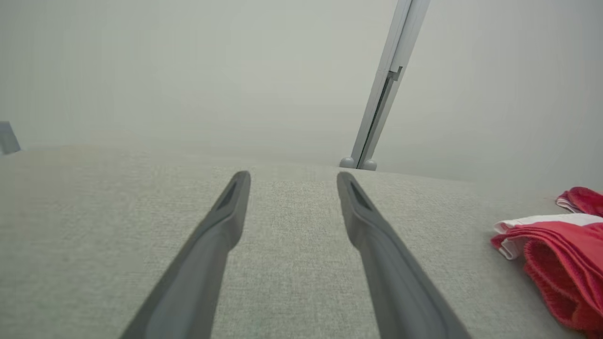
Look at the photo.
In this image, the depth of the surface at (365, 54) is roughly 54.8 cm.
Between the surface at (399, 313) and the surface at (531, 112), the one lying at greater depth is the surface at (531, 112).
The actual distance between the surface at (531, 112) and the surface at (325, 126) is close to 59.0 cm.
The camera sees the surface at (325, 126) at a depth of 63.7 cm.
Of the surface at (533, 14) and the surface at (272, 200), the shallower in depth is the surface at (272, 200).
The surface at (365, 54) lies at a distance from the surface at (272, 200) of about 45.0 cm.
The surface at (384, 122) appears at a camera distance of 64.1 cm.
